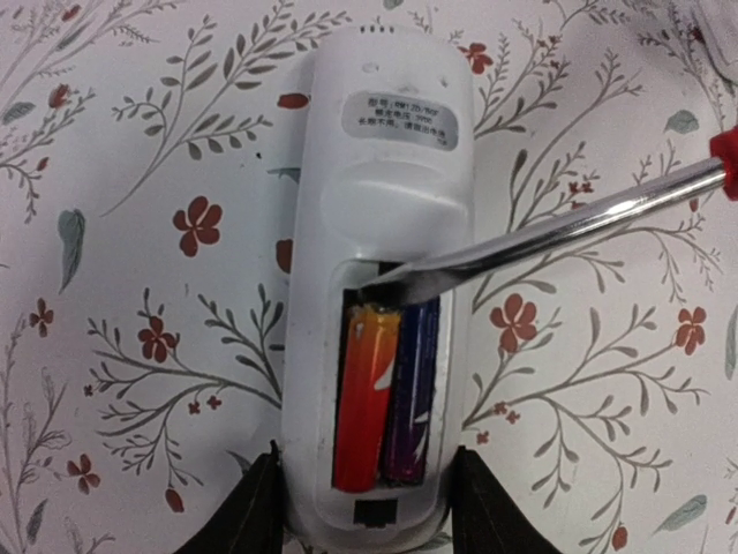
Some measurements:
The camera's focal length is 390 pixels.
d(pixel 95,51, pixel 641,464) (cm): 25.6
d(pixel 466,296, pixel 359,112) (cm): 5.0
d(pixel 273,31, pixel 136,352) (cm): 11.4
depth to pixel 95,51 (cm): 11.7
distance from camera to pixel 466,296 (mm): 91
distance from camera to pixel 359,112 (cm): 8.8
